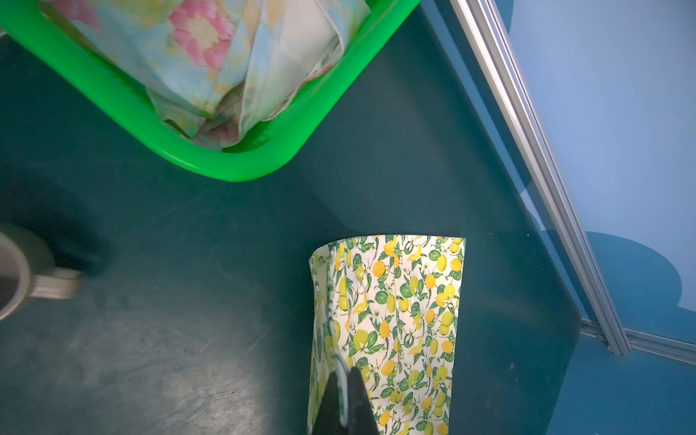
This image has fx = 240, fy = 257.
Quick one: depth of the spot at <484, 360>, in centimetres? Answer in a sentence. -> The spot at <484, 360> lies at roughly 49.1 cm from the camera.
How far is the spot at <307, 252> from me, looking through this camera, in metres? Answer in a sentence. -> From the lens, the spot at <307, 252> is about 0.297 m away.
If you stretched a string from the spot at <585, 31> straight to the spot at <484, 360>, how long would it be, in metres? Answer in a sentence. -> Between the spot at <585, 31> and the spot at <484, 360>, the distance is 0.508 m.
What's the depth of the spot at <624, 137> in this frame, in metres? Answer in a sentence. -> The range from the camera to the spot at <624, 137> is 0.353 m.
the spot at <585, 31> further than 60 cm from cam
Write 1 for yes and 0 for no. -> 0
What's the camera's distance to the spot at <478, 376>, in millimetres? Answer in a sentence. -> The spot at <478, 376> has a depth from the camera of 483 mm.
